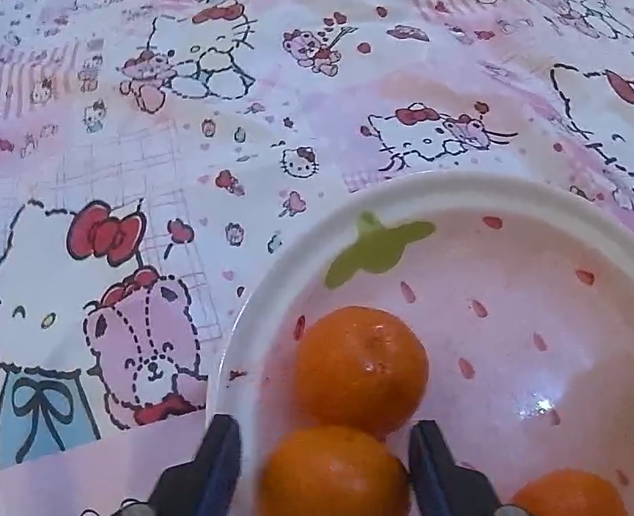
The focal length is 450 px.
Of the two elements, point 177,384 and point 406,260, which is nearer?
point 177,384

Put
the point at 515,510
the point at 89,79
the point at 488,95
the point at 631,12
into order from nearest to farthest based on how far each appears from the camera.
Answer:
the point at 515,510 < the point at 488,95 < the point at 89,79 < the point at 631,12

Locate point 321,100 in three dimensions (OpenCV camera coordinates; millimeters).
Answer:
(2, -88, 242)

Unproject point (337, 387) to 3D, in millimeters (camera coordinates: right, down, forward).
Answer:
(6, 38, 128)

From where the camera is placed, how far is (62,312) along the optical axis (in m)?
0.164

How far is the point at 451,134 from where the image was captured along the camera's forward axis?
8.76 inches

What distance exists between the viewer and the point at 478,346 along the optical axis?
16.6cm

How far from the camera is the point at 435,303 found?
17.6 cm

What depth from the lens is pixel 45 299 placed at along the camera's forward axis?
16.9 centimetres

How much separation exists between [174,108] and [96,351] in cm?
14.8

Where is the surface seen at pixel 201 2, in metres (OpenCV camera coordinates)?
(-0.093, -0.213, 0.322)

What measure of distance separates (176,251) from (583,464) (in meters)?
0.182

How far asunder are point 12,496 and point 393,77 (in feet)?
0.921

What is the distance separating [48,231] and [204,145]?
8.9 cm

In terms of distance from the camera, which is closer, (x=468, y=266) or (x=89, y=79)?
(x=468, y=266)

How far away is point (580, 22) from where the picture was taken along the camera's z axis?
28.3 centimetres

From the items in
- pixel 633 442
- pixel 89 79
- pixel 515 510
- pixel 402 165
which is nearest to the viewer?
pixel 515 510

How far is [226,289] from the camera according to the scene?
0.560 feet

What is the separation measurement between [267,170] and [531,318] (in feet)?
0.437

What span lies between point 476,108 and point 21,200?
0.819 feet

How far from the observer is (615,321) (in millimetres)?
161

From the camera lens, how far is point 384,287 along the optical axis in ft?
0.580

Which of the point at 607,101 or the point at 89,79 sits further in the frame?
the point at 89,79
